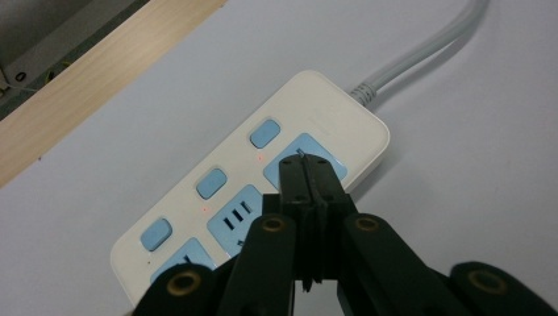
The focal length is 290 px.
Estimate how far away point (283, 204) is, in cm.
8.2
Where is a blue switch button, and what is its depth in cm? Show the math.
Position in the image: (157, 232)
Edges: (144, 246), (168, 222)
Size in the image = √((168 − 144)² + (246 − 222)²) = 34 px
True size ≈ 1.9 cm
Distance from the camera = focal length × true size ÷ size in the image = 290 × 1.9 ÷ 34 = 16.2 cm
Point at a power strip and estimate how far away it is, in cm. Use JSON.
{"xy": [311, 120], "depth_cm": 16.4}
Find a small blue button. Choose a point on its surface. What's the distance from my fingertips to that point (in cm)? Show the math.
Where the fingertips would meet: at (303, 177), depth ≈ 11.4 cm
Small blue button: at (267, 131), depth ≈ 16.8 cm
Forward = object depth − fingertip depth = 16.8 − 11.4 = 5.4 cm
Right of the fingertips ≈ -1.6 cm
Down from the fingertips ≈ -2.3 cm
Total distance = √(forward² + right² + down²) = √(5.4² + (-1.6)² + (-2.3)²) = 6.1 cm
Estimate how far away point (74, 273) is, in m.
0.197
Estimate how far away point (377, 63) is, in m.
0.203
